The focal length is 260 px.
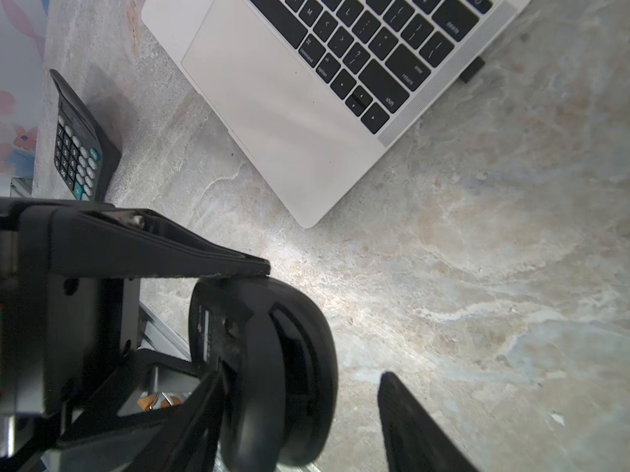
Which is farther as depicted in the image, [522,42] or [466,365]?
[466,365]

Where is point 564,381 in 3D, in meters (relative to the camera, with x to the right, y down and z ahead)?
(0.175, 0.096, 0.195)

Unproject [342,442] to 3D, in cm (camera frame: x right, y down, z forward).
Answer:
(2.7, 19.2, 26.5)

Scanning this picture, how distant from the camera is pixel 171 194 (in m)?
0.31

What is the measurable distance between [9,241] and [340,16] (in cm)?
24.4

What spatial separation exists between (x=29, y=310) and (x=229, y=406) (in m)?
0.08

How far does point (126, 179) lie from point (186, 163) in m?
0.11

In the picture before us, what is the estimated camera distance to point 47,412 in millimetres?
90

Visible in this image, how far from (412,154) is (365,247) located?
0.08 m

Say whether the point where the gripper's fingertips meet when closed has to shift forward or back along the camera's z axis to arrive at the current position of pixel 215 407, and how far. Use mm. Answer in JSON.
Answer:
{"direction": "back", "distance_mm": 19}

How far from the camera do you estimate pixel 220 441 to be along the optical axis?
66 mm

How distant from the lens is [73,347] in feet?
0.33

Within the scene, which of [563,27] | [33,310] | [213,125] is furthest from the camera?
[213,125]

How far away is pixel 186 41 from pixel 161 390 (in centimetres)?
30.6

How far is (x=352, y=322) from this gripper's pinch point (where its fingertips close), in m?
0.16

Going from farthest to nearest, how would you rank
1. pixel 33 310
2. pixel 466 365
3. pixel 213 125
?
1. pixel 213 125
2. pixel 466 365
3. pixel 33 310

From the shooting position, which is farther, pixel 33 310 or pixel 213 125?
pixel 213 125

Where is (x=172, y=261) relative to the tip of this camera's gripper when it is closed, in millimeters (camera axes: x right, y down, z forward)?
(-53, -41, 8)

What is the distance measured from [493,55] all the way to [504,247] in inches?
4.93

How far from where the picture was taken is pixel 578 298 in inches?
7.34

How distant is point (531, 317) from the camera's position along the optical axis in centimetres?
19.7

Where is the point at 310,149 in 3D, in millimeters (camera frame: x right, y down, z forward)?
(-6, -72, 236)

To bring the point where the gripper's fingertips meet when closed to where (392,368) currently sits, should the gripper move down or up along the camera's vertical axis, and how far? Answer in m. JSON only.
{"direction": "down", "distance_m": 0.059}

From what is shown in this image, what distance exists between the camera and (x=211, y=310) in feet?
0.39

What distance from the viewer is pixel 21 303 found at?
8.5 cm

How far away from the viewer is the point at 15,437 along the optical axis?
9.1 centimetres

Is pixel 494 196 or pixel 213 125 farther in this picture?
pixel 213 125
